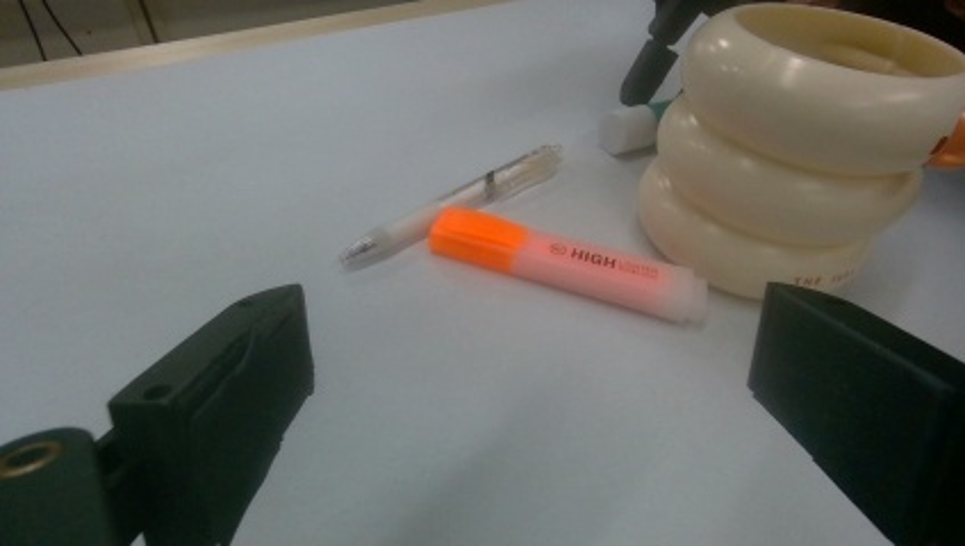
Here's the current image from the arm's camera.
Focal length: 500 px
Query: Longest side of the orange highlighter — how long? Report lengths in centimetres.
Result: Around 11.9 centimeters, longest side.
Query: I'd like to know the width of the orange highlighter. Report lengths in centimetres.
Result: Best guess: 2.2 centimeters.
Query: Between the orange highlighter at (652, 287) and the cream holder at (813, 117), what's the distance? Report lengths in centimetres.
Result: About 8.1 centimeters apart.
